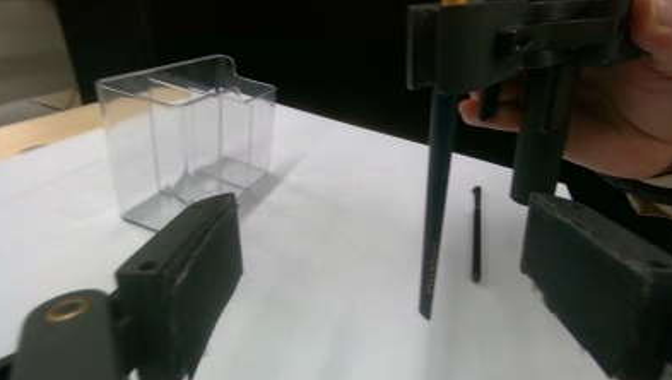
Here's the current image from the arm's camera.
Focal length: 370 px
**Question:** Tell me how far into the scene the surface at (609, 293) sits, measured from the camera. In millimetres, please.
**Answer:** About 68 millimetres from the camera.

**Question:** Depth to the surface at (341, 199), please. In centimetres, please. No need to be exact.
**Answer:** Depth: 35 centimetres.

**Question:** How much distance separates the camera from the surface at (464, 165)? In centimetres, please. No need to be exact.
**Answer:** That's 46 centimetres.

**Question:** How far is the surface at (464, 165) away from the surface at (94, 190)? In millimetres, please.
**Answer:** Just about 386 millimetres.

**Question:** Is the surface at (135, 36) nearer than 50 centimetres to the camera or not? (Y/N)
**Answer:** N

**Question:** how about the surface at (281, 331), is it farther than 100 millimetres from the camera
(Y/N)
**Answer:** Y

